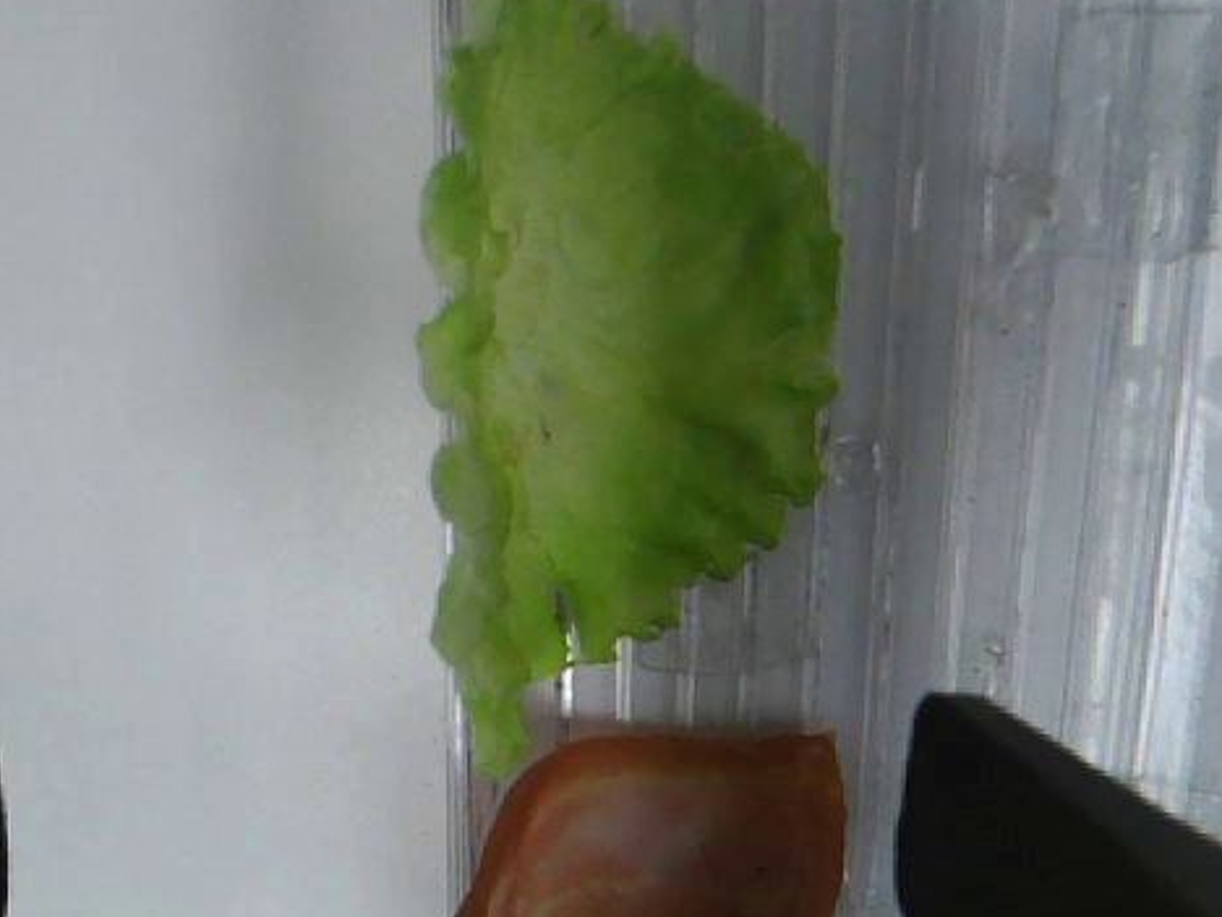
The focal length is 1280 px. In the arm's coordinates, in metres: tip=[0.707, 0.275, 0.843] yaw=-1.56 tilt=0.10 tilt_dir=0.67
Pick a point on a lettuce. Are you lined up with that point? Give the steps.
Lettuce: pixel (630, 244)
Spot straight below the gripper: (478, 467)
Offset right in the picture ≈ 0.023 m
Offset up in the picture ≈ 0.040 m
Picture right, in the arm's axes = (cos(yaw), sin(yaw)) = (cos(-1.56), sin(-1.56)) = (0.011, -1.000)
Picture up, in the arm's axes = (-sin(yaw), cos(yaw)) = (1.000, 0.011)
Move = offset right · picture right + offset up · picture up = 0.023 · (0.011, -1.000) + 0.040 · (1.000, 0.011) = (0.040, -0.023) m
Target = tip + move = (0.707, 0.275) + (0.040, -0.023) = (0.747, 0.252) m
Distance to move = √(0.040² + (-0.023)²) = 0.046 m
Lined up (within 0.02 m)? 0.046 ≥ 0.02, so no
